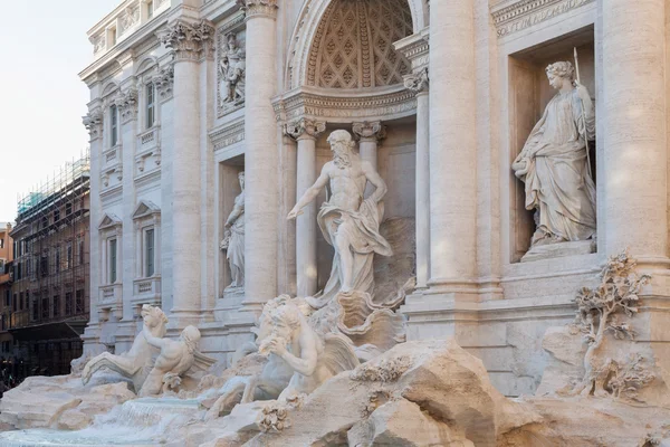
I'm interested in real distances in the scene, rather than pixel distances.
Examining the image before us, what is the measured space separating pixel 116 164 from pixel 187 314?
29.1 ft

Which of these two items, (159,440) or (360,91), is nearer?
(159,440)

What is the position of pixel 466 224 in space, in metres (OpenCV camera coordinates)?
(2.10, 0.01, 17.50)

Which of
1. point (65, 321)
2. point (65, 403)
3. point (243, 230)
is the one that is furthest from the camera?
point (65, 321)

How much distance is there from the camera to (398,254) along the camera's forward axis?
21.7 m

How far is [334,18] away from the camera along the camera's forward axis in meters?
22.4

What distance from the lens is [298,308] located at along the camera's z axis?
15.4 m

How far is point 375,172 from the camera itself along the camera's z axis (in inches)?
838

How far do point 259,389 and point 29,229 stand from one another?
3874 centimetres

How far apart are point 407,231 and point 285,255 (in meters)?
2.78

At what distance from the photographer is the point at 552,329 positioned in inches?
590

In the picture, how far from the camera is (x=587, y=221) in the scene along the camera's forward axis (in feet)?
53.8

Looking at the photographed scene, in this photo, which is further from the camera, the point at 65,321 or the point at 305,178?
the point at 65,321

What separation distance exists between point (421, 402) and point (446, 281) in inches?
247

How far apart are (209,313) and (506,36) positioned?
11.2 m

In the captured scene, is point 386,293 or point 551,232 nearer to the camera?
point 551,232

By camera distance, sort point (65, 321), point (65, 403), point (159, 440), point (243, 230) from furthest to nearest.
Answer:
point (65, 321) → point (243, 230) → point (65, 403) → point (159, 440)

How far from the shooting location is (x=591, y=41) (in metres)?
16.8

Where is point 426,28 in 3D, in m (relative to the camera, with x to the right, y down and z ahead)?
(1.58, -3.38, 18.95)

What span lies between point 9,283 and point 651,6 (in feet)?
176

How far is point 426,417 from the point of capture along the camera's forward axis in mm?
11062

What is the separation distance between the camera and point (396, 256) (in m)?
21.7

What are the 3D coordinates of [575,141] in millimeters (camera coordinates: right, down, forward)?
(3632, -1239, 16516)
